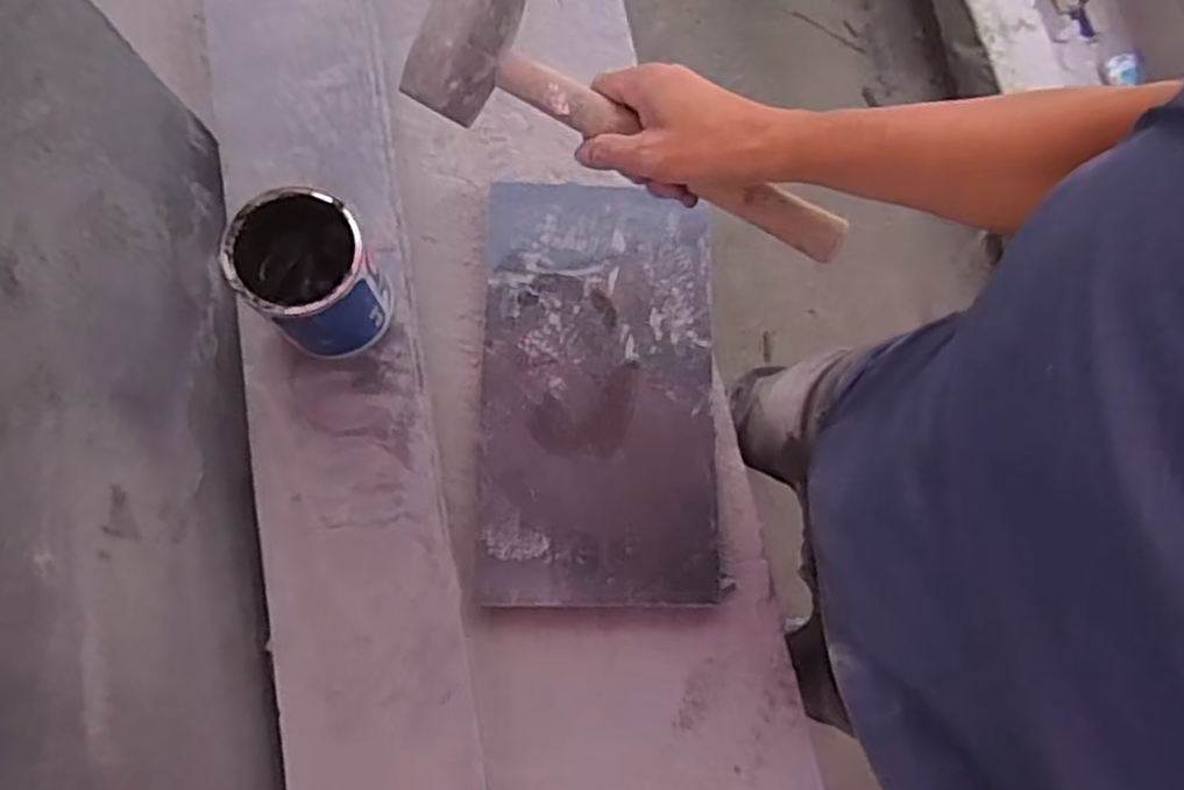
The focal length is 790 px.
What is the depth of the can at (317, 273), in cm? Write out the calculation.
Opposite edges: (245, 204), (380, 339)
Physical size ≈ 15.5 cm
Size in the image = √((380 - 245)² + (339 - 204)²) = 191 px
Depth = focal length × physical size / size in the image = 790 × 15.5 / 191 = 64.1 cm
